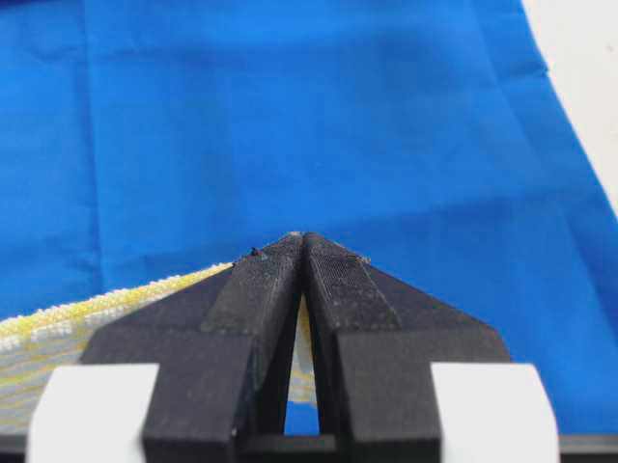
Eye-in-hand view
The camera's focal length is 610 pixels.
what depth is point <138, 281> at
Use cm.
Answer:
33.8 cm.
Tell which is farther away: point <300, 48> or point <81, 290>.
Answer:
Point <300, 48>.
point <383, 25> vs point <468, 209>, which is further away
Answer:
Point <383, 25>.
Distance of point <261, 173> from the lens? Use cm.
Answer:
37.2 cm.
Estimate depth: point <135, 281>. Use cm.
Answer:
33.8 cm.
